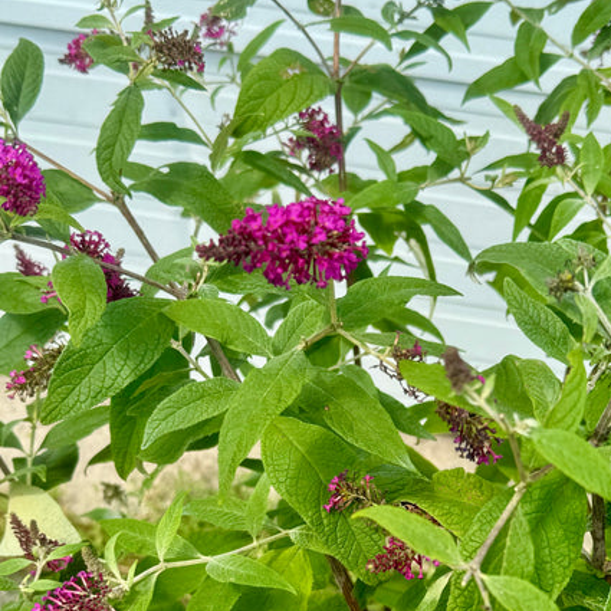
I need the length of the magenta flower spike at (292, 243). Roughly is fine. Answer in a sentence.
That's around 0.09 m.

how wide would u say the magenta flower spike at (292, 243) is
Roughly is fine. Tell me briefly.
0.04 m wide.

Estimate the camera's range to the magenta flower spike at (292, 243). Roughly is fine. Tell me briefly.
Roughly 0.66 m.

